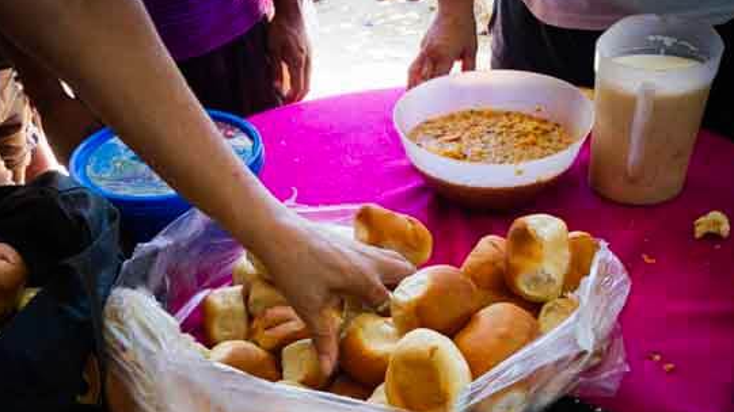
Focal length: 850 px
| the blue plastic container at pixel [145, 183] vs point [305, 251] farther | the blue plastic container at pixel [145, 183] |
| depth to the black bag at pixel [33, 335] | 73 centimetres |
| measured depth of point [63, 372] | 74 centimetres |
